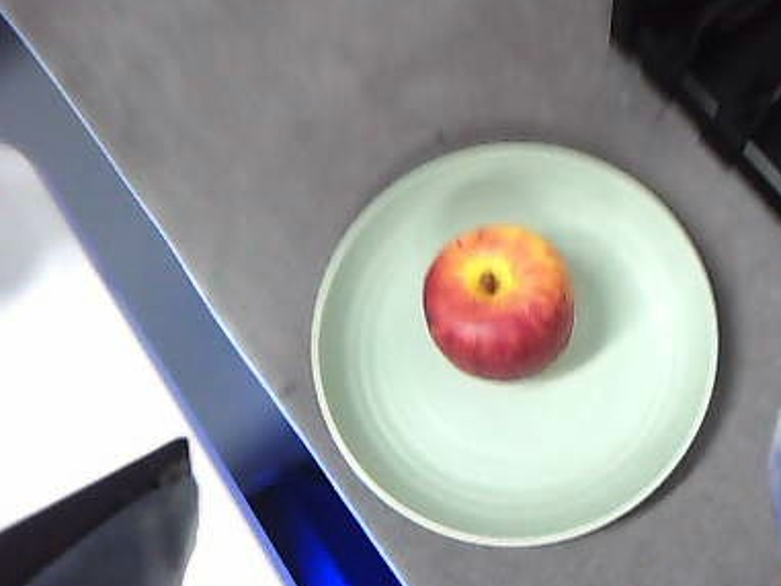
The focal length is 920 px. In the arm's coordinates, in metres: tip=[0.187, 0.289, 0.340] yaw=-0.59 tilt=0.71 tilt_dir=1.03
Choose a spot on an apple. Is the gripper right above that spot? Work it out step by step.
Apple: at (501, 308)
Where the gripper would land: (511, 566)
Gap right in the picture ≈ -0.004 m
Gap up in the picture ≈ 0.107 m
Picture right, in the arm's axes = (cos(yaw), sin(yaw)) = (cos(-0.59), sin(-0.59)) = (0.831, -0.556)
Picture up, in the arm's axes = (-sin(yaw), cos(yaw)) = (0.556, 0.831)
Move = gap right × picture right + gap up × picture up = -0.004 × (0.831, -0.556) + 0.107 × (0.556, 0.831) = (0.056, 0.091) m
New position = tip + move = (0.187, 0.289) + (0.056, 0.091) = (0.243, 0.380) m
Distance to move = √(0.056² + 0.091²) = 0.107 m
Lined up (within 0.02 m)? 0.107 ≥ 0.02, so no
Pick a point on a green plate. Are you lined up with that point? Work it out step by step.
Green plate: at (531, 462)
Where the gripper would land: (511, 566)
Gap right in the picture ≈ 0.010 m
Gap up in the picture ≈ 0.049 m
Picture right, in the arm's axes = (cos(yaw), sin(yaw)) = (cos(-0.59), sin(-0.59)) = (0.831, -0.556)
Picture up, in the arm's axes = (-sin(yaw), cos(yaw)) = (0.556, 0.831)
Move = gap right × picture right + gap up × picture up = 0.010 × (0.831, -0.556) + 0.049 × (0.556, 0.831) = (0.036, 0.035) m
New position = tip + move = (0.187, 0.289) + (0.036, 0.035) = (0.223, 0.324) m
Distance to move = √(0.036² + 0.035²) = 0.050 m
Lined up (within 0.02 m)? 0.050 ≥ 0.02, so no
